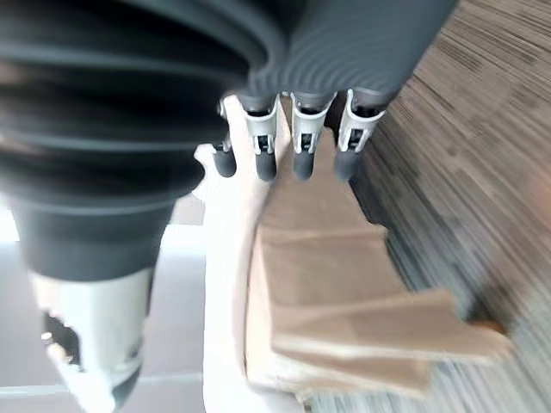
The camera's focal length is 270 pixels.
| measured depth of the point at (400, 300) (cm) | 55.9 |
| the point at (256, 135) depth value (cm) | 15.1 |
| the point at (78, 231) camera range (cm) | 6.6 |
| the point at (446, 317) range from camera (cm) | 55.6 |
| the point at (391, 85) distance to camera (cm) | 9.1 |
| the point at (256, 135) → the point at (338, 29) length (cm) | 8.7 |
| camera depth of the point at (471, 338) (cm) | 54.6 |
| lens-to-point at (338, 29) distance (cm) | 6.7 |
